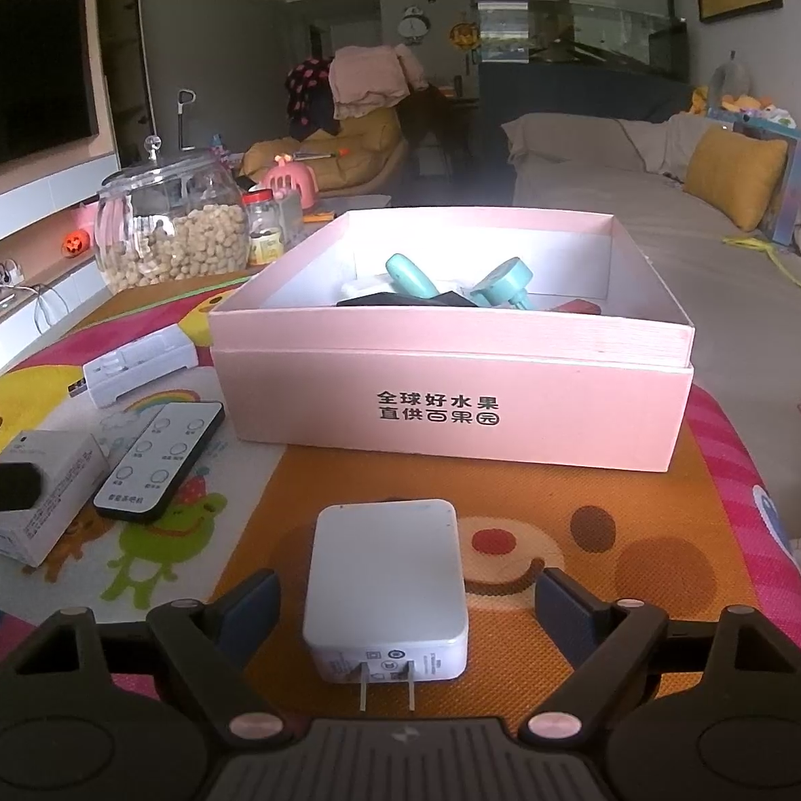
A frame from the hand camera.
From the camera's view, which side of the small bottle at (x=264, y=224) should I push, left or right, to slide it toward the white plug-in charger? Left.
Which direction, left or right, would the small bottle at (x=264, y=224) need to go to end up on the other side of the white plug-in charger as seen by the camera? Right.
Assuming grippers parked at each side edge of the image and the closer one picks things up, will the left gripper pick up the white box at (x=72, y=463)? Yes.
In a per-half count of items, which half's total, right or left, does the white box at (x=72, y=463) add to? Left.
